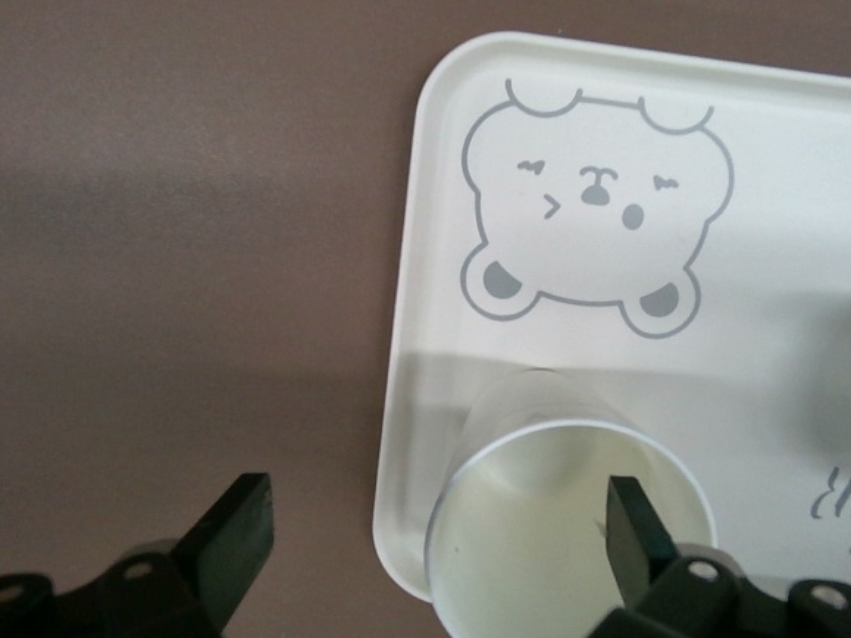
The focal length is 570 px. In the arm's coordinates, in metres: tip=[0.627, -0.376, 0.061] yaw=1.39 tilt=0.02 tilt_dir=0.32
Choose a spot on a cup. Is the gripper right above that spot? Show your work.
Cup: pixel (518, 568)
Going straight down, the gripper lands at: (439, 507)
Offset right in the picture ≈ 0.025 m
Offset up in the picture ≈ -0.031 m
Picture right, in the arm's axes = (cos(yaw), sin(yaw)) = (cos(1.39), sin(1.39)) = (0.180, 0.984)
Picture up, in the arm's axes = (-sin(yaw), cos(yaw)) = (-0.984, 0.180)
Move = offset right × picture right + offset up × picture up = 0.025 × (0.180, 0.984) + (-0.031) × (-0.984, 0.180) = (0.035, 0.019) m
Goal = tip + move = (0.627, -0.376) + (0.035, 0.019) = (0.662, -0.357) m
Length of the move = √(0.035² + 0.019²) = 0.040 m
Lined up (within 0.02 m)? 0.040 ≥ 0.02, so no
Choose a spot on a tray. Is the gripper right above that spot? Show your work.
Tray: pixel (700, 237)
Going straight down, the gripper lands at: (439, 507)
Offset right in the picture ≈ 0.099 m
Offset up in the picture ≈ 0.075 m
Picture right, in the arm's axes = (cos(yaw), sin(yaw)) = (cos(1.39), sin(1.39)) = (0.180, 0.984)
Picture up, in the arm's axes = (-sin(yaw), cos(yaw)) = (-0.984, 0.180)
Move = offset right × picture right + offset up × picture up = 0.099 × (0.180, 0.984) + 0.075 × (-0.984, 0.180) = (-0.056, 0.111) m
Goal = tip + move = (0.627, -0.376) + (-0.056, 0.111) = (0.571, -0.265) m
Length of the move = √((-0.056)² + 0.111²) = 0.124 m
Lined up (within 0.02 m)? 0.124 ≥ 0.02, so no
